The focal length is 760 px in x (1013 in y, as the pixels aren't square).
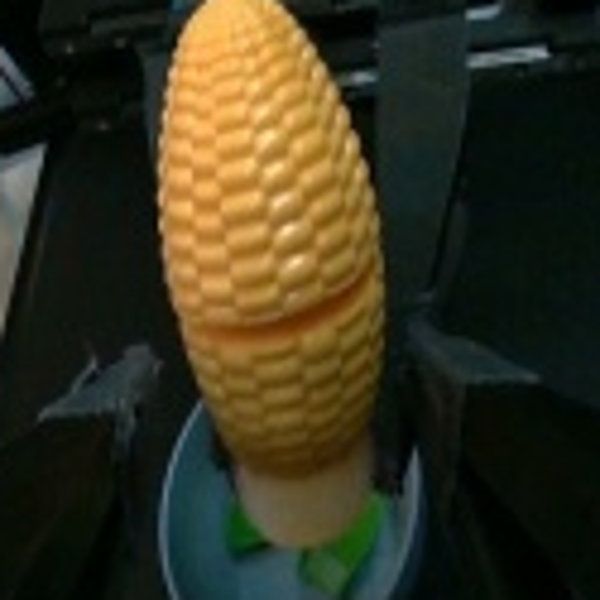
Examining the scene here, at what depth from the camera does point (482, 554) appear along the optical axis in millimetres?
121

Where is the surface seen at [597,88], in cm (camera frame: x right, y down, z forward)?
(17.9, -9.6, 46.6)

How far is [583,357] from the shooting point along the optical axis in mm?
385

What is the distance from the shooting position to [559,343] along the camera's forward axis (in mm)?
393

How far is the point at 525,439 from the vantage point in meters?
0.101

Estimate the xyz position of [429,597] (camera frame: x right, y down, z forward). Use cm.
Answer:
(5.9, 10.2, 35.3)

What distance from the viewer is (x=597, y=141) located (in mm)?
446

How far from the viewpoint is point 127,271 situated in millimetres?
539

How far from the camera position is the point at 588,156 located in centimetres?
44.3

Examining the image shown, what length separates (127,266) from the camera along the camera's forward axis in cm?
54.3

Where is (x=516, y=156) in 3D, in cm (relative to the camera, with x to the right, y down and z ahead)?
(12.9, -6.5, 46.2)

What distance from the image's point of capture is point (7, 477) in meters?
0.094
